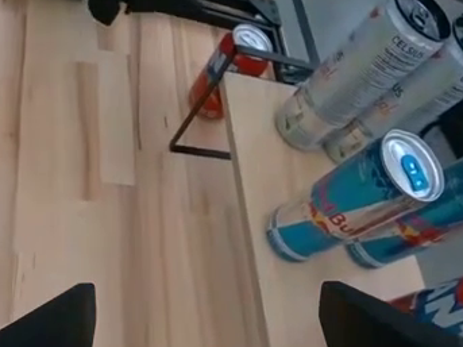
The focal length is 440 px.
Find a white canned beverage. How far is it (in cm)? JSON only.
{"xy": [405, 30], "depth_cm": 31.7}
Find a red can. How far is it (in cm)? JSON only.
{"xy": [246, 30], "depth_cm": 53.0}
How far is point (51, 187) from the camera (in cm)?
48.7
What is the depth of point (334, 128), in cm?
41.3
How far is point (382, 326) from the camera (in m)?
0.08
